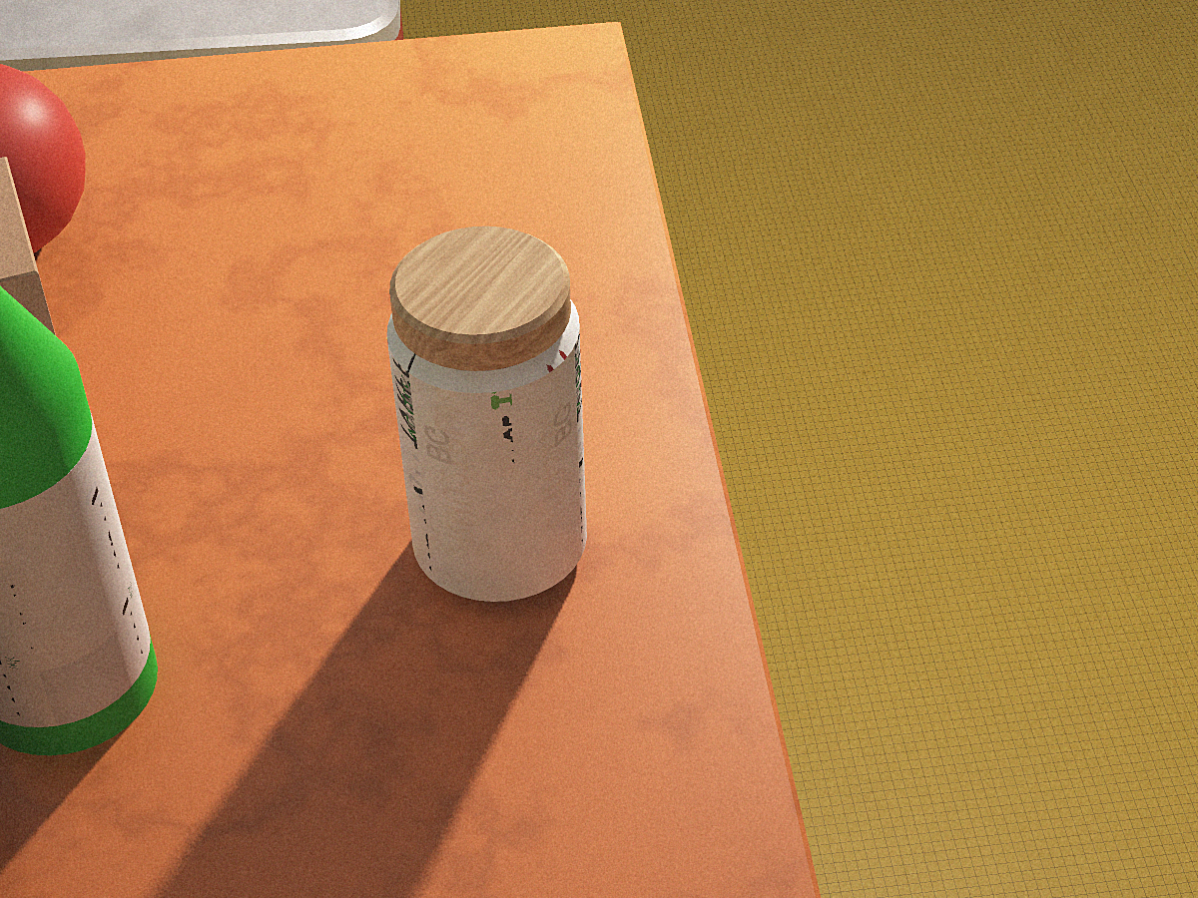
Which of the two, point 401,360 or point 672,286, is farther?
point 672,286

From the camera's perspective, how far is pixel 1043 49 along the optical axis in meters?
2.340

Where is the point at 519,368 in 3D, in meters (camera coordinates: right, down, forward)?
(-0.024, -0.025, 0.635)

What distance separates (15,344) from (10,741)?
0.513 feet

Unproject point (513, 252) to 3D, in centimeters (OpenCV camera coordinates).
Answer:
(-2.7, -6.2, 64.9)

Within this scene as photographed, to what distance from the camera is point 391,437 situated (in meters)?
0.768

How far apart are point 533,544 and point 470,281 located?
97 millimetres

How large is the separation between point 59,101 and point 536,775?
0.357 meters

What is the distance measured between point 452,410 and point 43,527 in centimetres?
12.8

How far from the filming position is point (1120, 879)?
1.557 m

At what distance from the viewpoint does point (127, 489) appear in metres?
0.751

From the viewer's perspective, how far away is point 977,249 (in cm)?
209.0

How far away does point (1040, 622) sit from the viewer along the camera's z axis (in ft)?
5.705

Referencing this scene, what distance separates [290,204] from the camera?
869 millimetres

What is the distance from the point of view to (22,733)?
659mm

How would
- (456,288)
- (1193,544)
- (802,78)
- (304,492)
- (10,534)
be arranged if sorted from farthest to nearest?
(802,78)
(1193,544)
(304,492)
(456,288)
(10,534)

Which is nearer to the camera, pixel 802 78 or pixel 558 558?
pixel 558 558
